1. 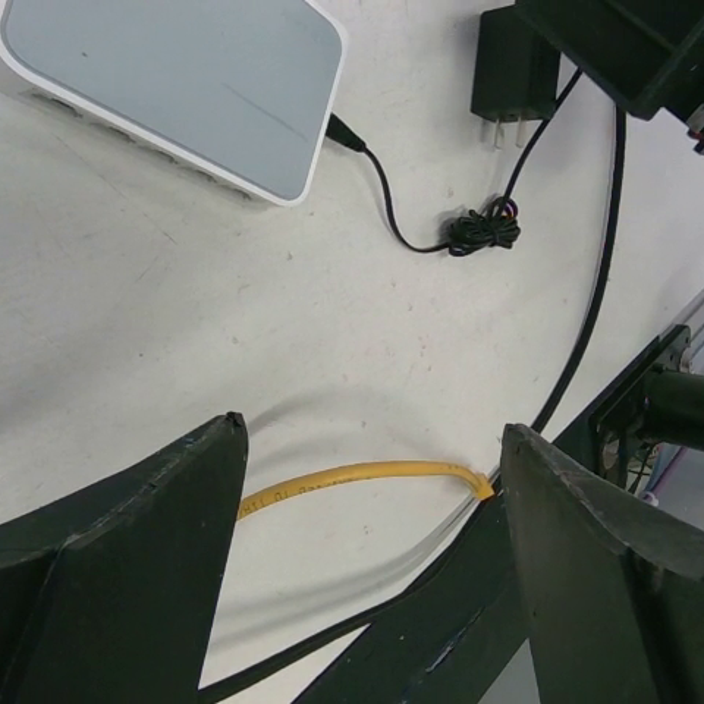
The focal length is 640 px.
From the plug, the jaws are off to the left as seen in the photo.
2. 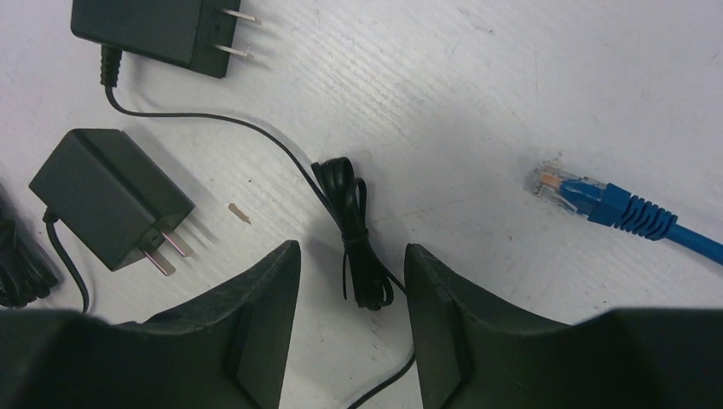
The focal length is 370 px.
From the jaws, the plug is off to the left as seen in the photo.
